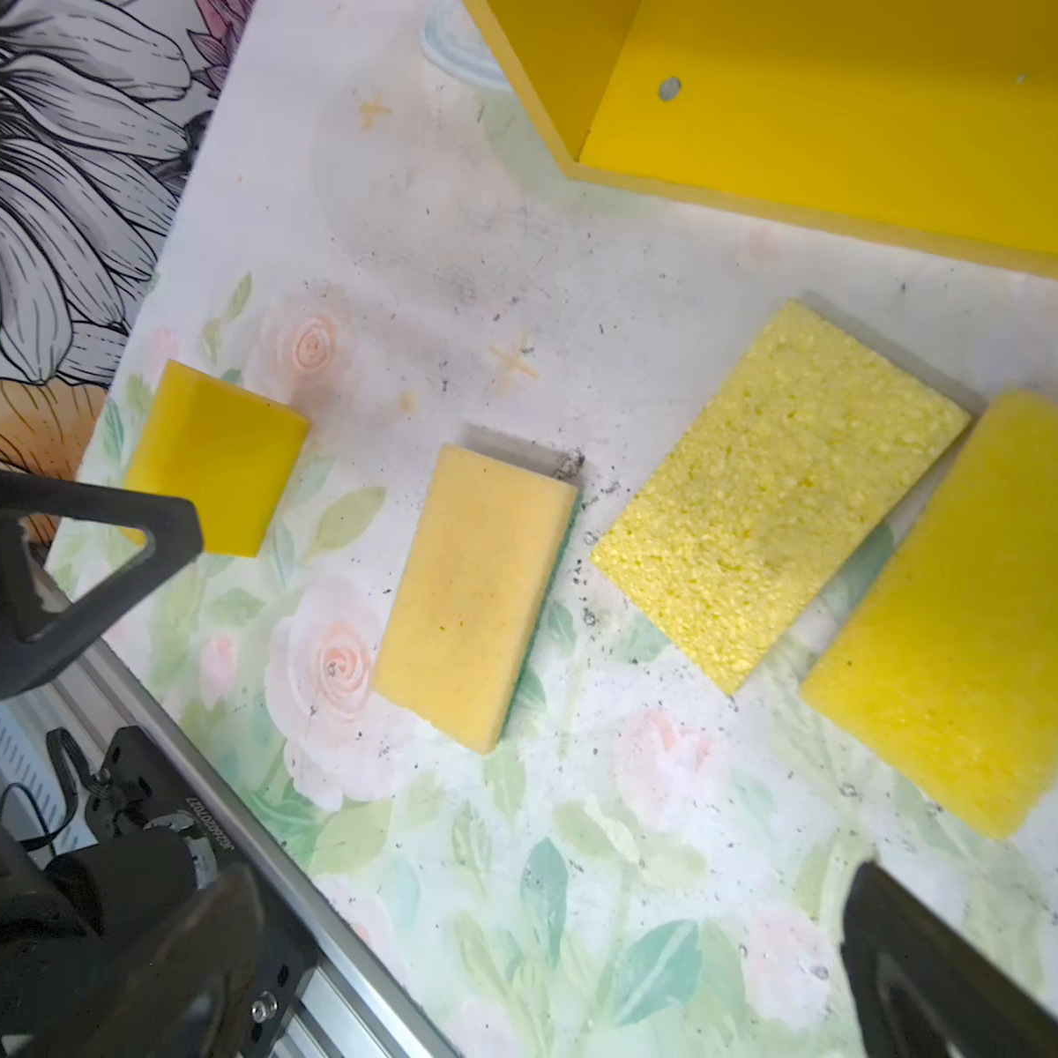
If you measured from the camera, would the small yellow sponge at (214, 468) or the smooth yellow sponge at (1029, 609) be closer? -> Looks like the smooth yellow sponge.
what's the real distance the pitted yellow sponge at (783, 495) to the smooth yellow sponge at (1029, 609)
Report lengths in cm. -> Straight line: 7.9 centimetres.
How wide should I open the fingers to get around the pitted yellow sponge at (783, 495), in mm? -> Probably around 73 millimetres.
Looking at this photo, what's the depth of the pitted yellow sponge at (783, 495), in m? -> Roughly 0.217 metres.
